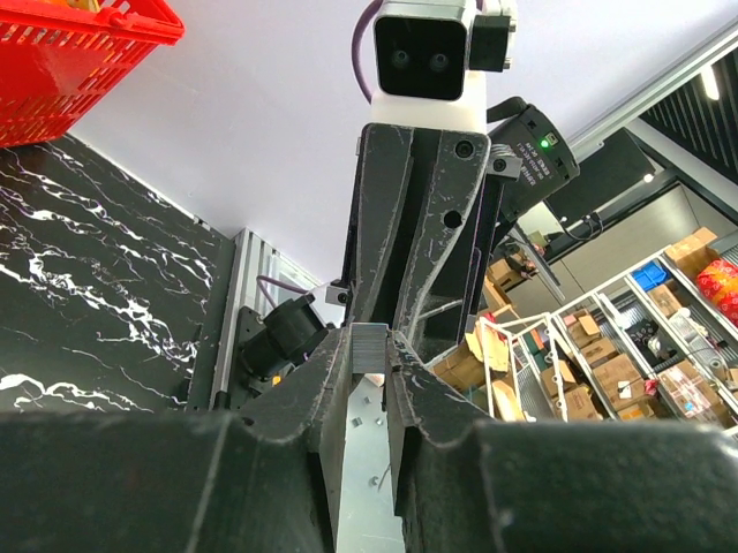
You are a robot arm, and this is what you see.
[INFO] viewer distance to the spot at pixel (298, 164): 81.0 centimetres
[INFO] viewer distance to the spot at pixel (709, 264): 376.3 centimetres
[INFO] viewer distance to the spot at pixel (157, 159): 75.7 centimetres
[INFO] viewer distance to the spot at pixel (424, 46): 19.9 centimetres
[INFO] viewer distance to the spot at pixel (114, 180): 66.6 centimetres
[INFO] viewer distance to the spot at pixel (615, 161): 92.6 centimetres
